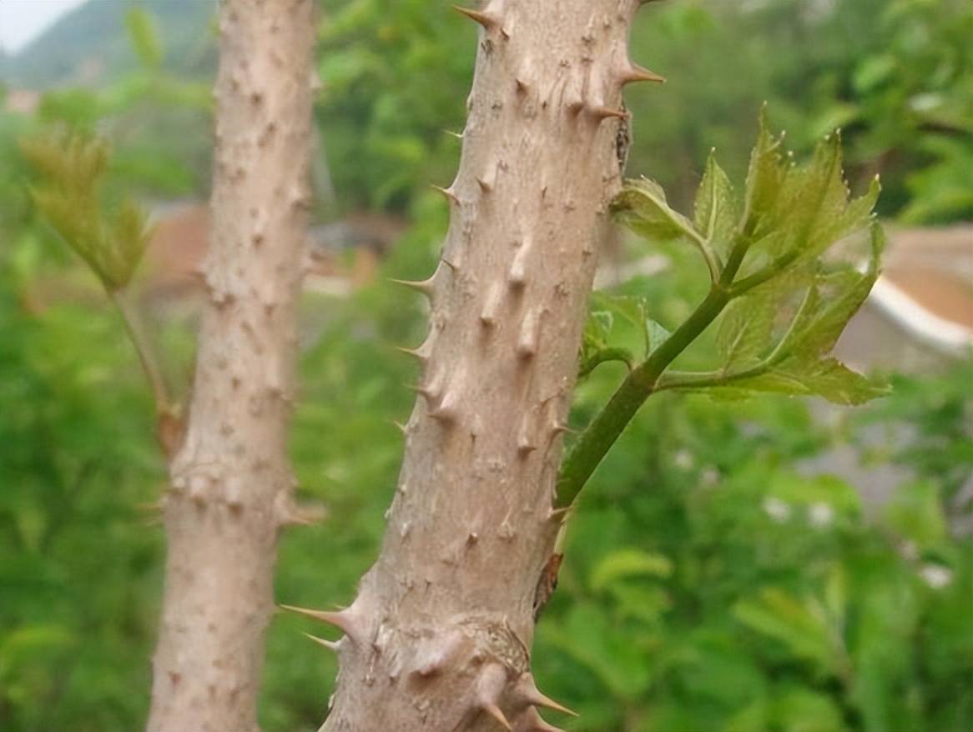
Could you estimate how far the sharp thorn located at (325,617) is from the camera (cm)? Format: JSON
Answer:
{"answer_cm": 32.5}
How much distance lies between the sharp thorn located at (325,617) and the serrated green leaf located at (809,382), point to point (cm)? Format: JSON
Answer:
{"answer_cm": 9.9}
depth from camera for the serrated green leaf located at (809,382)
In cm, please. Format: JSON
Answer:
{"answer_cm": 31.1}
